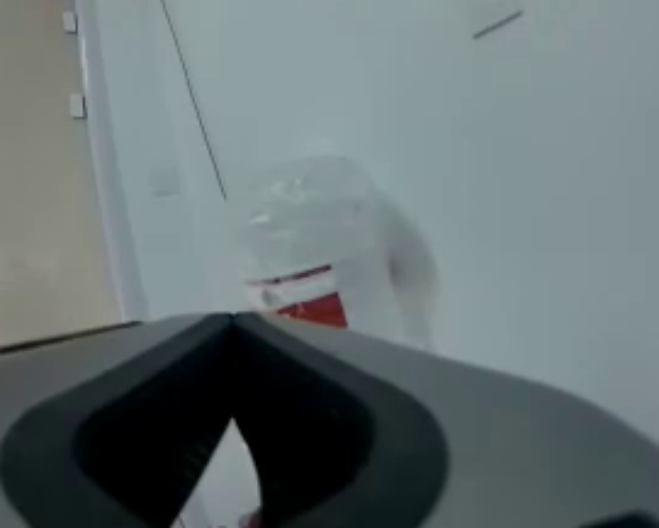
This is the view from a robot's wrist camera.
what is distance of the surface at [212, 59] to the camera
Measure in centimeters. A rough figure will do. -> 87 cm.
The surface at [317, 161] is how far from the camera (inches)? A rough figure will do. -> Its depth is about 21 in.
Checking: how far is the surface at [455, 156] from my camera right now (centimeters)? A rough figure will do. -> Looks like 60 cm.
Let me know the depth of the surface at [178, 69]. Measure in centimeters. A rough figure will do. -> Depth: 96 cm.
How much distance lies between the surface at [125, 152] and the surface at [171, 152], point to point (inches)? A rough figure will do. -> Best guess: 6 in.
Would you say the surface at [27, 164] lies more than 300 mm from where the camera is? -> yes
